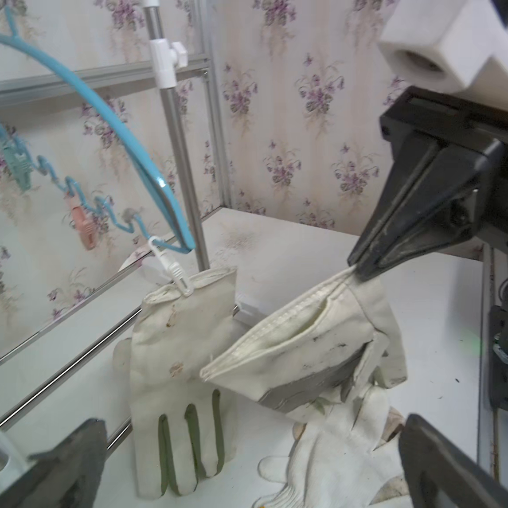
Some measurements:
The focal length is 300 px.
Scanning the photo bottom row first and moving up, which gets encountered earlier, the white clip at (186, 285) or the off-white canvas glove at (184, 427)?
The off-white canvas glove.

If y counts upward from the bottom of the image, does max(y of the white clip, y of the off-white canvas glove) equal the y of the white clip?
Yes.

